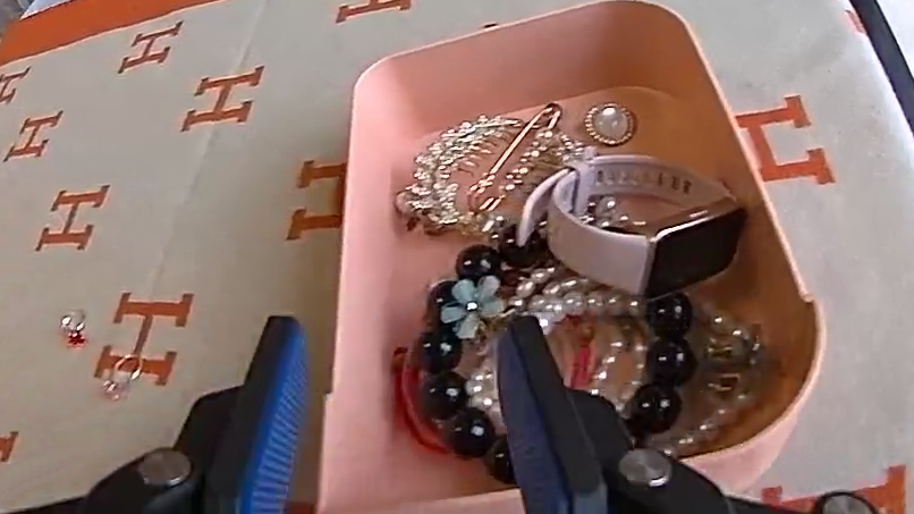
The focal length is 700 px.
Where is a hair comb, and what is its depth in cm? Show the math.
Pixel: (467, 157)
Opposite edges: (409, 225), (561, 110)
Apparent size = √((561 − 409)² + (225 − 110)²) = 191 px
True size ≈ 7.7 cm
Depth = focal length × true size ÷ apparent size = 700 × 7.7 ÷ 191 = 28.2 cm
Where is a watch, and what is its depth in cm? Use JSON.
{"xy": [637, 236], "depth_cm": 18.1}
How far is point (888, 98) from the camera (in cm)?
22.7
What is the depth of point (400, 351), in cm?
23.0
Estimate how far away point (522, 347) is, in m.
0.109
